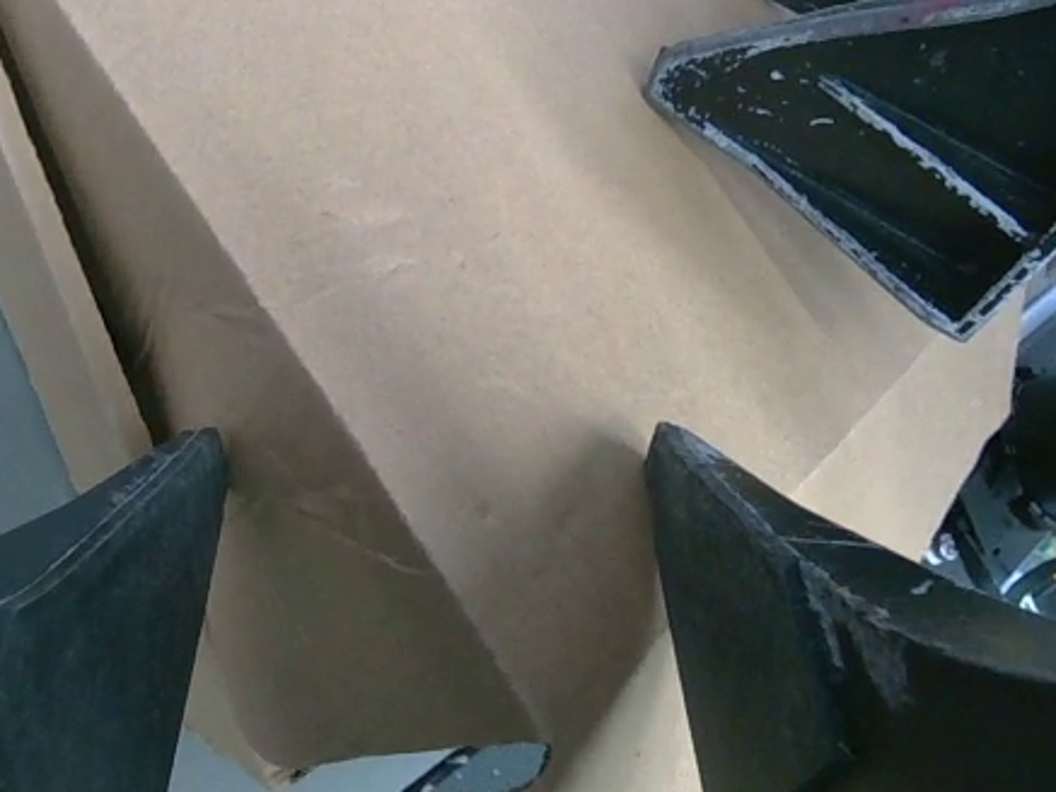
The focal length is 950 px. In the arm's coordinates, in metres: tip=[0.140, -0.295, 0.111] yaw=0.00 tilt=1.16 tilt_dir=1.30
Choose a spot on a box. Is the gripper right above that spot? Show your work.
Box: at (276, 39)
Where the gripper would land: (431, 451)
Offset right in the picture ≈ -0.025 m
Offset up in the picture ≈ 0.068 m
Picture right, in the arm's axes = (cos(yaw), sin(yaw)) = (cos(0.00), sin(0.00)) = (1.000, 0.000)
Picture up, in the arm's axes = (-sin(yaw), cos(yaw)) = (0.000, 1.000)
Move = offset right * picture right + offset up * picture up = -0.025 * (1.000, 0.000) + 0.068 * (0.000, 1.000) = (-0.025, 0.068) m
Target = tip + move = (0.140, -0.295) + (-0.025, 0.068) = (0.115, -0.227) m
Distance to move = sqrt((-0.025)^2 + 0.068^2) = 0.072 m
Lined up (within 0.02 m)? 0.072 >= 0.02, so no
